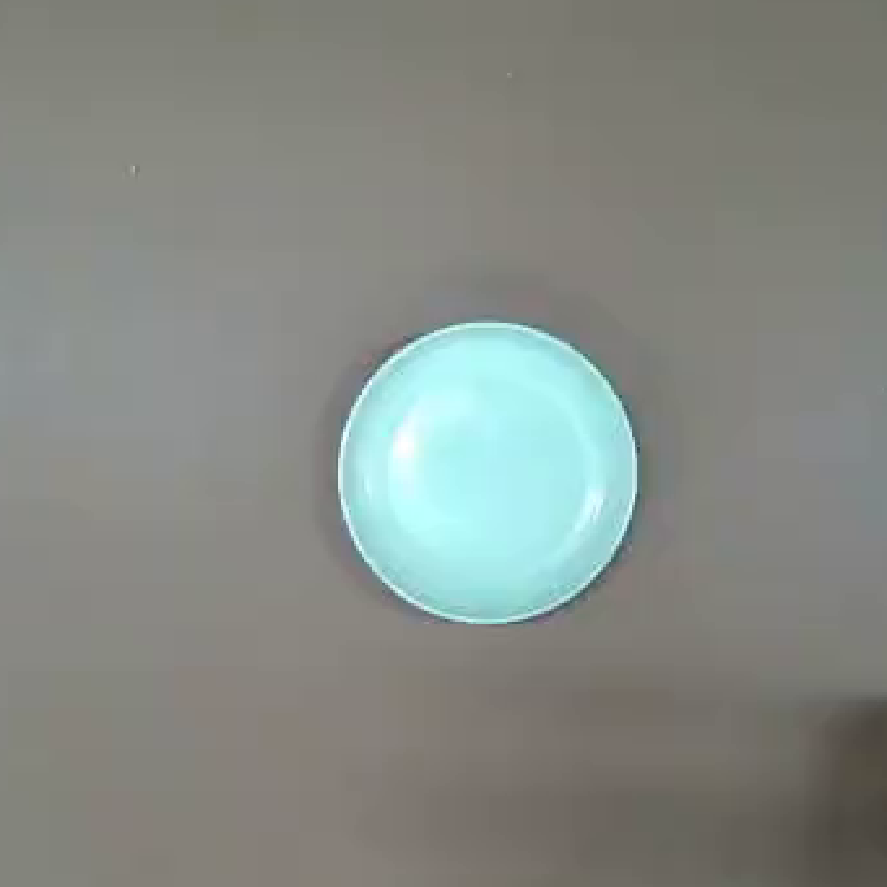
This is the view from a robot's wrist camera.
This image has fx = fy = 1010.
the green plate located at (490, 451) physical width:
19.8cm
